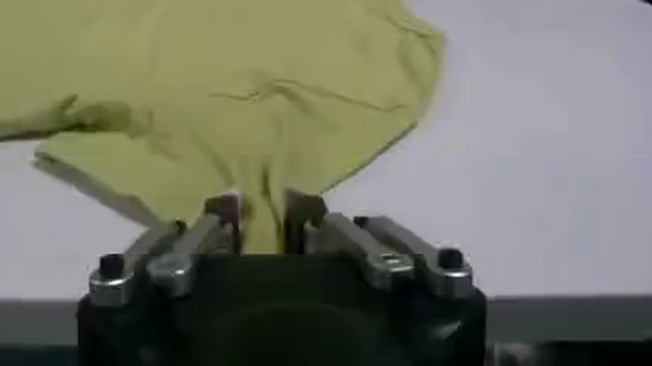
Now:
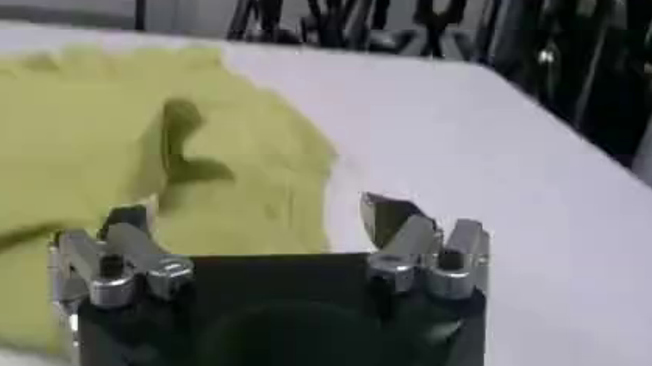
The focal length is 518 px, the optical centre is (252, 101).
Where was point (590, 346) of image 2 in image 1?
[580, 68]
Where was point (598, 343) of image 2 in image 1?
[585, 66]
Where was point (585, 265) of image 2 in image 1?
[581, 37]
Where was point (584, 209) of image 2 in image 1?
[583, 11]
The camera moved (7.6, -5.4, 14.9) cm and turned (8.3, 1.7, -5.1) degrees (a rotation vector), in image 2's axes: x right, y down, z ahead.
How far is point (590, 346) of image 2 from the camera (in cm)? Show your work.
In image 1: (580, 68)
Lens distortion: small
Without the rotation = (580, 68) rotated by (-8.3, -1.7, 5.1) degrees = (559, 171)
Disparity in y = 171 − 346 = -175 px
Pixels from centre = 171 − 101 = 70 px
Depth = (focal length × move down − pixels from centre × move ahead) / disparity = (518 × (-5.4) − 70 × 14.9) / (-175) = (-2797.2 − 1043) / (-175) = -3840.2 / (-175) = 21.9 cm
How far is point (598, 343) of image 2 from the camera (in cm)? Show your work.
In image 1: (585, 66)
Lens distortion: small
Without the rotation = (585, 66) rotated by (-8.3, -1.7, 5.1) degrees = (564, 170)
Disparity in y = 170 − 343 = -173 px
Pixels from centre = 170 − 101 = 69 px
Depth = (focal length × move down − pixels from centre × move ahead) / disparity = (518 × (-5.4) − 69 × 14.9) / (-173) = (-2797.2 − 1028.1) / (-173) = -3825.3 / (-173) = 22.1 cm
